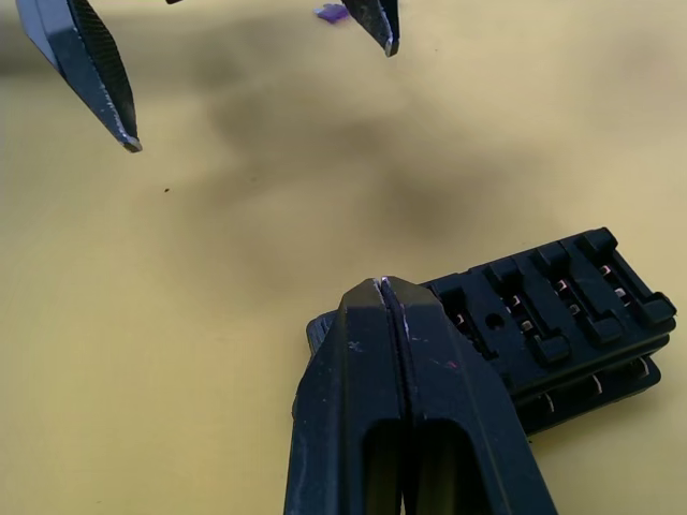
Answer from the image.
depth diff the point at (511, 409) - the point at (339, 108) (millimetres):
-126
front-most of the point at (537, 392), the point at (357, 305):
point at (357, 305)
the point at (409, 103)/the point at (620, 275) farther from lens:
point at (409, 103)
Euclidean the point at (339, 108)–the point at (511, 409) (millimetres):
155
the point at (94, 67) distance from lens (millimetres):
104
